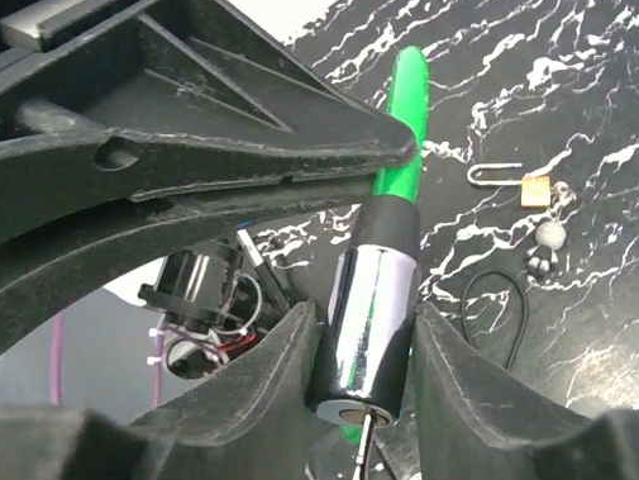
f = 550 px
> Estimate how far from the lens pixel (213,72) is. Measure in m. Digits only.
0.146
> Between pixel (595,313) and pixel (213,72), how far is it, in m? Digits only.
0.425
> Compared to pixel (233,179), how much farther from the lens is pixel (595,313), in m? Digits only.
0.317
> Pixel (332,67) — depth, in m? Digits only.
0.655
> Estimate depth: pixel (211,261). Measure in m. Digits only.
0.464
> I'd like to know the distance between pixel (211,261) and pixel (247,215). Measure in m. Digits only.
0.320
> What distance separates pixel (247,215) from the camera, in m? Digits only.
0.152
